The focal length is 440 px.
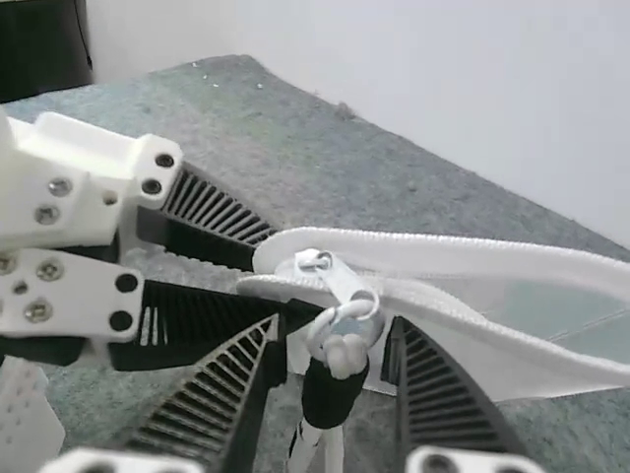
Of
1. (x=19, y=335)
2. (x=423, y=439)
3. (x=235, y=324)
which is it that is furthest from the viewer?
(x=235, y=324)

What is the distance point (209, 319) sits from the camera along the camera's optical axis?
0.481ft

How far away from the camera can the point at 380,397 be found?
1.054ft

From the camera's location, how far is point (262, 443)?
28.5 cm

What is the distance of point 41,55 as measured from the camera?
121.8cm

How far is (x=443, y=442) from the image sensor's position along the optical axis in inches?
3.26

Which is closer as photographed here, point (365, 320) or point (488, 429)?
point (488, 429)

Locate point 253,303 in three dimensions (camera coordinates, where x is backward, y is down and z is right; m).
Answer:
(-0.157, 0.023, -0.025)

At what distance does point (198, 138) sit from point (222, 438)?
53.3 centimetres

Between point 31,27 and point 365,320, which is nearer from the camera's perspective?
point 365,320

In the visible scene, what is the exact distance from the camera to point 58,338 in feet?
0.424

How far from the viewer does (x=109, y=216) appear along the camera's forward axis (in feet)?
0.463

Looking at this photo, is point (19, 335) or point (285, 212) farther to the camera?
point (285, 212)

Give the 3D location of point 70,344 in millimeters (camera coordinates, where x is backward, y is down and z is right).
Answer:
(-133, 32, -76)

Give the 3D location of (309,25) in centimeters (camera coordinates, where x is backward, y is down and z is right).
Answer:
(-66.9, -31.8, -2.3)

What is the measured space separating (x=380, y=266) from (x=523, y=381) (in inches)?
2.64

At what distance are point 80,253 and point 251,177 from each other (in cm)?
38.4

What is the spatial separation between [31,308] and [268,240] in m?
0.074

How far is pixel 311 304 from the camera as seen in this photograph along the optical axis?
15.9cm

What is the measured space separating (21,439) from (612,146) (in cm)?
55.9

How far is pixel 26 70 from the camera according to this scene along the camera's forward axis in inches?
48.42

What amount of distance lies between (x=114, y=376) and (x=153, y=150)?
21.1 cm

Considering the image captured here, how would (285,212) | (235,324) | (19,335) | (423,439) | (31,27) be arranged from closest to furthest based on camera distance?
(423,439) → (19,335) → (235,324) → (285,212) → (31,27)
